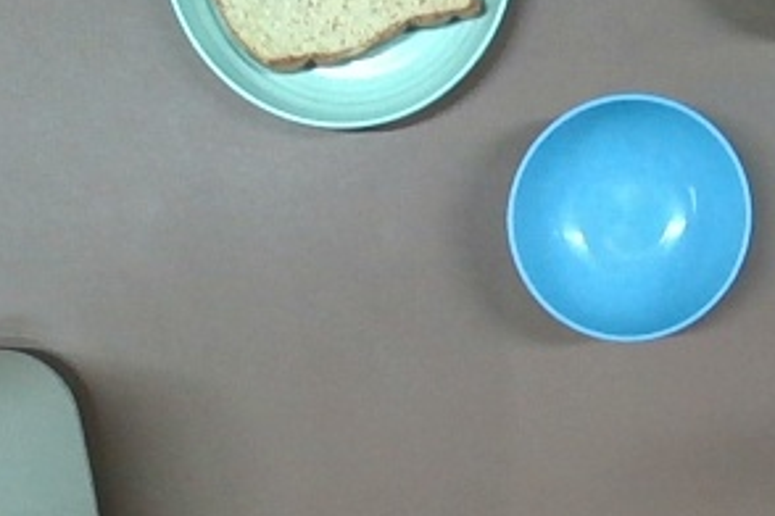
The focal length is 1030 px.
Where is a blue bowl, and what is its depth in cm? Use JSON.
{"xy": [628, 196], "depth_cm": 61.0}
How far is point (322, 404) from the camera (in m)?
0.647
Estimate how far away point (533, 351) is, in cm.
63.9
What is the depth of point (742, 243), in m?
0.567
